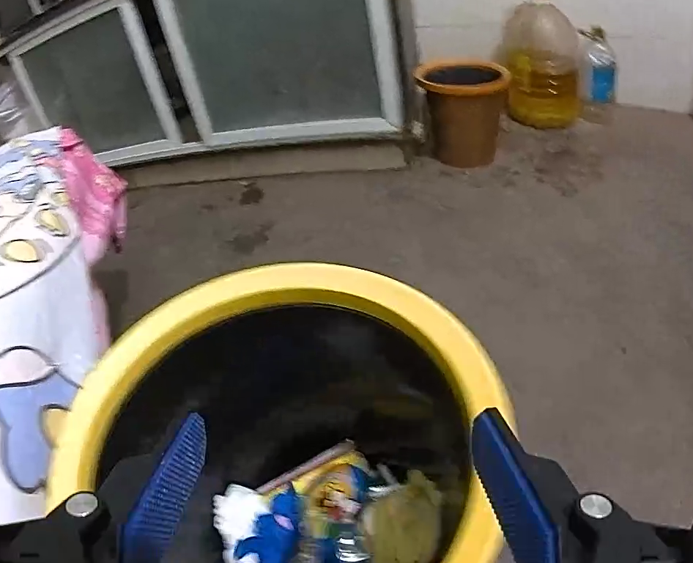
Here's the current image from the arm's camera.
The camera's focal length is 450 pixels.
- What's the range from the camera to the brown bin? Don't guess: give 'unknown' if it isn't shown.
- Around 1.130 m.
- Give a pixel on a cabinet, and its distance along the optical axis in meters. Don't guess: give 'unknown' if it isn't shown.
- x=267, y=33, 1.048 m
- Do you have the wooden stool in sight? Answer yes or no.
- No.
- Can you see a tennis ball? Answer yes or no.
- No.
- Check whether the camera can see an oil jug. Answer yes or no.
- Yes.
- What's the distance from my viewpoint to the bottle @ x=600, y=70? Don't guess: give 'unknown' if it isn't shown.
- Around 1.266 m.
